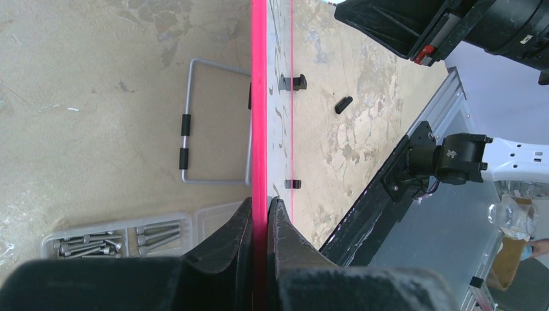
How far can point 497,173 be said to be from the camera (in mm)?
443

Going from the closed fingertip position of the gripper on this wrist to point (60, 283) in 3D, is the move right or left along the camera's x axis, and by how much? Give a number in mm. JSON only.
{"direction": "left", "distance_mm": 17}

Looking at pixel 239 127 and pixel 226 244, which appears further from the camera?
pixel 239 127

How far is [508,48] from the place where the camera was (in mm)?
215

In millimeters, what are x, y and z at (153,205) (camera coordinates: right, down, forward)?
(-147, 55, 324)

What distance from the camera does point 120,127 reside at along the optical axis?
0.304m

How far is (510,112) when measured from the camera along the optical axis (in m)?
0.691

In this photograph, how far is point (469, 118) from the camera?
74.8cm

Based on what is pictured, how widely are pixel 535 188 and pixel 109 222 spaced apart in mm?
1094

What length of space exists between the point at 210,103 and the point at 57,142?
0.167 metres

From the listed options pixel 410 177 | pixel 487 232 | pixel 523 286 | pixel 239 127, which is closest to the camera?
pixel 239 127

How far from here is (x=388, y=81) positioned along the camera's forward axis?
0.562m

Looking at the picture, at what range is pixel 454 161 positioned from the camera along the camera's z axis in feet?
1.580

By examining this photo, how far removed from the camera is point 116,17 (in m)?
0.299

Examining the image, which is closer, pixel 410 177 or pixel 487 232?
pixel 410 177

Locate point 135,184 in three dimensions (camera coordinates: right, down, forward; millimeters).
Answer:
(-162, 30, 313)

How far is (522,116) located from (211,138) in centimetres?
76.5

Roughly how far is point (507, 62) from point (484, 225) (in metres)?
0.470

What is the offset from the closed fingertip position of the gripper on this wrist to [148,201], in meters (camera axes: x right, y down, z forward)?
(-0.143, 0.026, 0.173)

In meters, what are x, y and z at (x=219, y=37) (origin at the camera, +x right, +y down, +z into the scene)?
(-0.078, -0.157, 0.363)

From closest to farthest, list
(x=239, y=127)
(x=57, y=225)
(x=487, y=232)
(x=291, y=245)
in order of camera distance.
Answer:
(x=291, y=245), (x=57, y=225), (x=239, y=127), (x=487, y=232)

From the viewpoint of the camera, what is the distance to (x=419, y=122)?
0.624m

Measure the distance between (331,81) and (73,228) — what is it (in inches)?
16.13

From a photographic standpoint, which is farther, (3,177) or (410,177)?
(410,177)

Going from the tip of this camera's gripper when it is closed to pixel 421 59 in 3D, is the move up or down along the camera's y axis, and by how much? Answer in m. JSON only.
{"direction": "up", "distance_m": 0.110}

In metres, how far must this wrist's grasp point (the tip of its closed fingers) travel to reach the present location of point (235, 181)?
0.237

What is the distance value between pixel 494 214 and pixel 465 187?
0.657 ft
